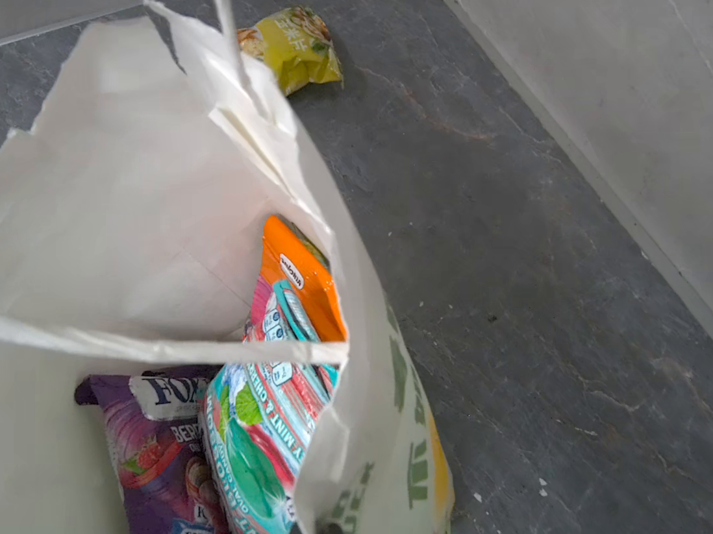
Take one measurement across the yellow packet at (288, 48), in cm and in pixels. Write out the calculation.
Actual span ≈ 7.9 cm
Opposite edges: (276, 13), (302, 88)
Span in the image = √((302 - 276)² + (88 - 13)²) = 79 px
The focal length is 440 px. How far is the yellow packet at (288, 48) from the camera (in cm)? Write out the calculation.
Distance from the camera = focal length · actual span / span in the image = 440 · 7.9 / 79 = 44.0 cm
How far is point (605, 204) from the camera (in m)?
0.43
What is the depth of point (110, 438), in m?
0.23
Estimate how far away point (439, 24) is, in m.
0.53
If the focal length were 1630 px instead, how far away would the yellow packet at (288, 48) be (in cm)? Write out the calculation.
Distance from the camera = focal length · actual span / span in the image = 1630 · 7.9 / 79 = 163.0 cm
